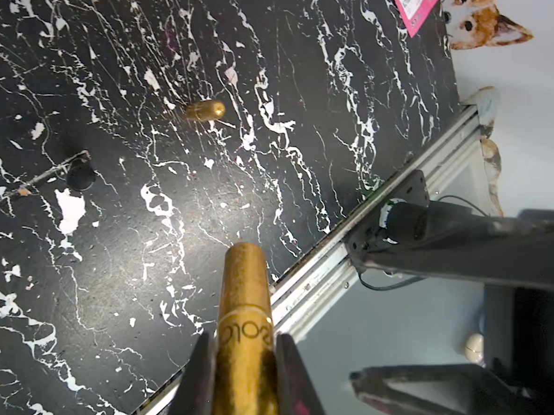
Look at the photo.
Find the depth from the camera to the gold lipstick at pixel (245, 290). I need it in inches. Around 4.7 in
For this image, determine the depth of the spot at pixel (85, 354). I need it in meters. Around 0.321 m
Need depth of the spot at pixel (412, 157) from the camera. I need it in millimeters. Around 558 mm
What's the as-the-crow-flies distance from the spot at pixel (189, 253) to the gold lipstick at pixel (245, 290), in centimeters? Around 26.1 cm
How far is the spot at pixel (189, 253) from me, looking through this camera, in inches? Around 14.3 in
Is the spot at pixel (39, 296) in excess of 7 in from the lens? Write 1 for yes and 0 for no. 1
